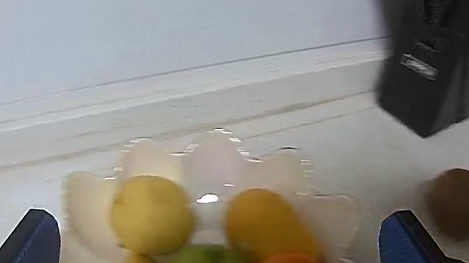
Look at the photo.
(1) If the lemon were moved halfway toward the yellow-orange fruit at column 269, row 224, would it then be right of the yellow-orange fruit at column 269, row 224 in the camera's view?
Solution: no
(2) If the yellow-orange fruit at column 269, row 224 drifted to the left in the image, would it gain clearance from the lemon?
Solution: no
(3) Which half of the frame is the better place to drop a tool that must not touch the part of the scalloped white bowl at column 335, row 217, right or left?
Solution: left
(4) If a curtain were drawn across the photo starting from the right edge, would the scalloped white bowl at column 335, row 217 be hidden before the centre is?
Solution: yes
